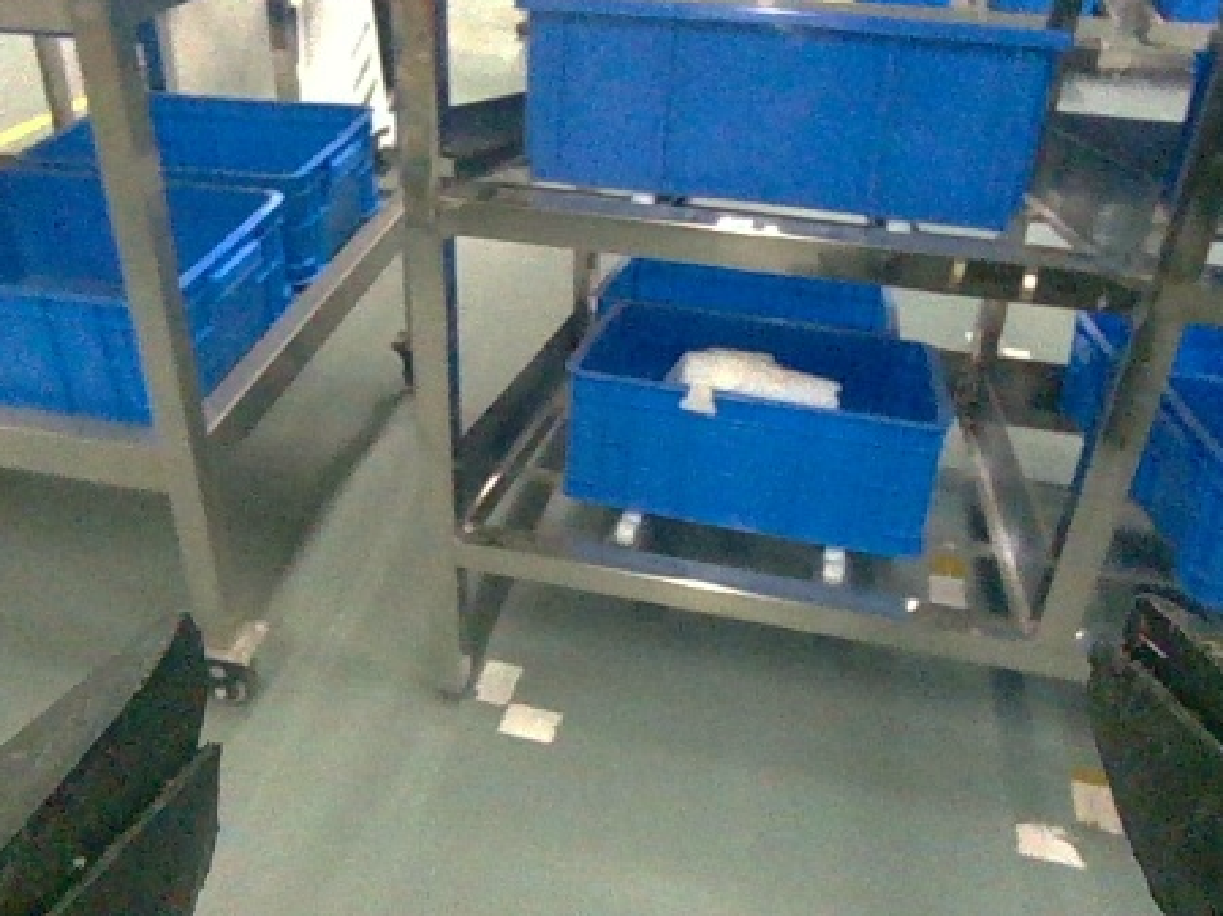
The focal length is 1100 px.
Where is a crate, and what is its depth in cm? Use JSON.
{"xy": [843, 474], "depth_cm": 120.3}
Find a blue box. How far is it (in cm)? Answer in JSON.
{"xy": [811, 107], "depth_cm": 96.8}
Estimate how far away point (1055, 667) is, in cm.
111.3
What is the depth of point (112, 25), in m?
0.95
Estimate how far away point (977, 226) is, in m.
0.97
